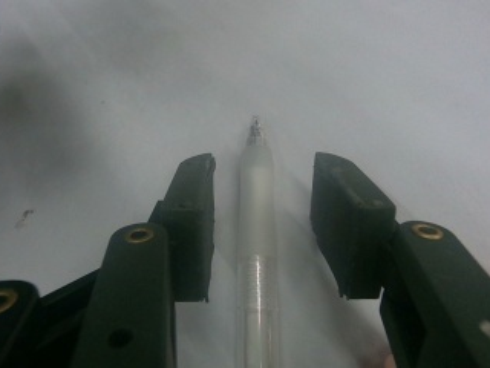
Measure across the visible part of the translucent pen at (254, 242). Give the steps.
Physical size ≈ 1.2 cm
Endpoints: (236, 242), (276, 242)
Size in the image = 276 - 236 = 40 px
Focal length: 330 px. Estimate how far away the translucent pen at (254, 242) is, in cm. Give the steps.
Depth = focal length · physical size / size in the image = 330 · 1.2 / 40 = 9.9 cm
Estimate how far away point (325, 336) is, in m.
0.09
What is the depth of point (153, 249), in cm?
6.4
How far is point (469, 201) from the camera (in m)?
0.11
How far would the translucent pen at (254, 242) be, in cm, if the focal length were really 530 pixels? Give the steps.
Depth = focal length · physical size / size in the image = 530 · 1.2 / 40 = 15.9 cm
